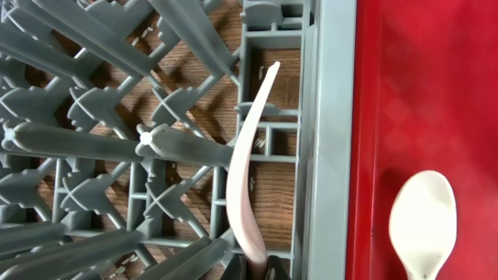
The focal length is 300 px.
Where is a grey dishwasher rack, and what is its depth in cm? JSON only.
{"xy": [330, 138], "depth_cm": 8.0}
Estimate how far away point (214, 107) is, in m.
0.188
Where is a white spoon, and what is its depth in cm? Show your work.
Position in the image: (422, 229)
Opposite edges: (394, 250), (452, 250)
Apparent size = 452 - 394 = 58 px
Real size ≈ 2.9 cm
Distance from the camera = focal length · real size / apparent size = 300 · 2.9 / 58 = 15.0 cm
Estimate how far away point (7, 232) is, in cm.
15.4
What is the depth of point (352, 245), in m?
0.162
